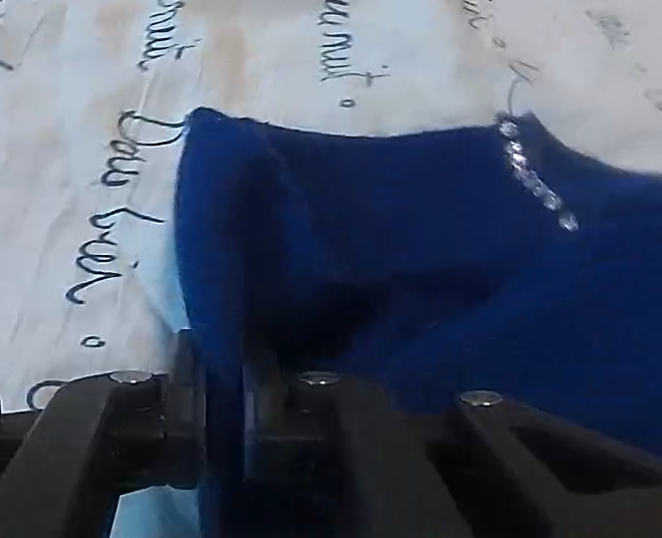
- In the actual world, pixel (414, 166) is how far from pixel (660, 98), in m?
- 0.130 metres
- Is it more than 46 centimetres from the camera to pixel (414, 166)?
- Nope
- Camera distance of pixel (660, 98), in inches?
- 10.8 inches
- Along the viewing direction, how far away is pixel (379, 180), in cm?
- 20.6 centimetres
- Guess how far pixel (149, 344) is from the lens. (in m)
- 0.168 metres
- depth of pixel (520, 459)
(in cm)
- 8.4 centimetres
